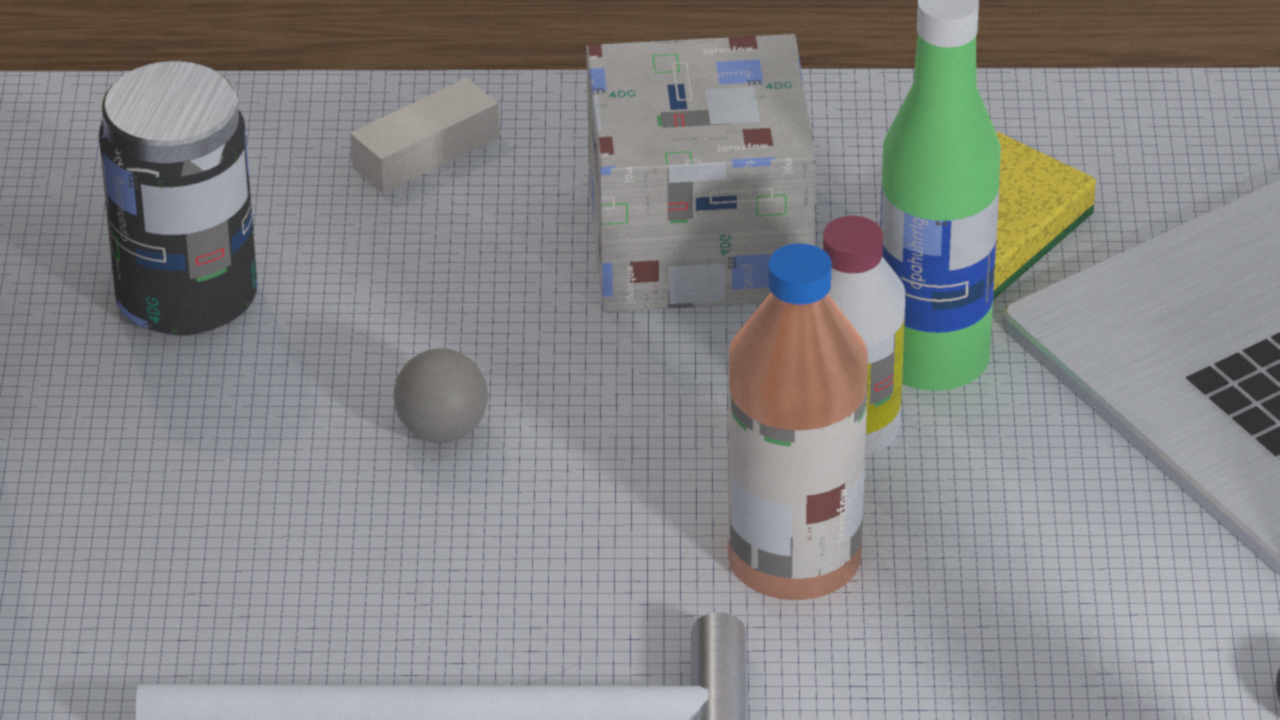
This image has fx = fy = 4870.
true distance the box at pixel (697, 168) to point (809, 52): 1.6 m
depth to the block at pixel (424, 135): 2.7 m
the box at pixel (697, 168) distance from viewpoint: 2.5 m
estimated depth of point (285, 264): 2.6 m
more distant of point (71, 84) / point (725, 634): Point (71, 84)
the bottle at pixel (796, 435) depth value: 2.4 m
